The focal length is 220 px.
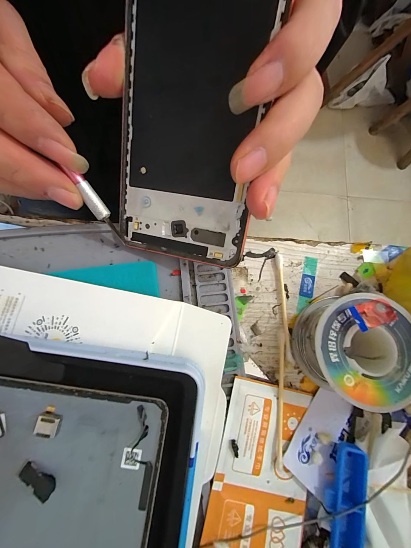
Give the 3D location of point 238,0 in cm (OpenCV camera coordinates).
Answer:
(1.4, -11.6, 9.3)

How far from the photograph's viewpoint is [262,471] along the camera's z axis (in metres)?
0.115

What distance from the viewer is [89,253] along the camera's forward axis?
135mm

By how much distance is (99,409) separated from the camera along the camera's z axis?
10.0 cm

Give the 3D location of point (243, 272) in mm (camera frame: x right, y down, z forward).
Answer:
(25, -1, 143)

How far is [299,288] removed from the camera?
0.469ft

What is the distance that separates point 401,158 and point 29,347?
1.472 metres

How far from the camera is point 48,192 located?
110 mm

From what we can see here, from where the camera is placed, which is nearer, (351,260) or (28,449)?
(28,449)

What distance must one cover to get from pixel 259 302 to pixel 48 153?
13.6cm

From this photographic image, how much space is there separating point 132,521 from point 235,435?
57 millimetres

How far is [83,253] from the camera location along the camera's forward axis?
134 millimetres

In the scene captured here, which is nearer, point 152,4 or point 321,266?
point 152,4

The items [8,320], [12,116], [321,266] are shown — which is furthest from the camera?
[321,266]

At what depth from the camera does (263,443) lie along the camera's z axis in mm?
117

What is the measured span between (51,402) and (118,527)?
61mm

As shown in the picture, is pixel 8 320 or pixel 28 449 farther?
pixel 8 320

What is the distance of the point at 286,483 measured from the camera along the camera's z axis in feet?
0.380

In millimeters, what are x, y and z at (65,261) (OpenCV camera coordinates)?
(-85, -8, 132)

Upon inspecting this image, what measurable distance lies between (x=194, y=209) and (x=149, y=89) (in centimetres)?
6.3

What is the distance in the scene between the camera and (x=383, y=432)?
0.381 ft

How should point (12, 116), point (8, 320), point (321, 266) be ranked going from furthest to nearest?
point (321, 266) > point (8, 320) > point (12, 116)

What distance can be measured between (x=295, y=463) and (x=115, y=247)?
159 millimetres
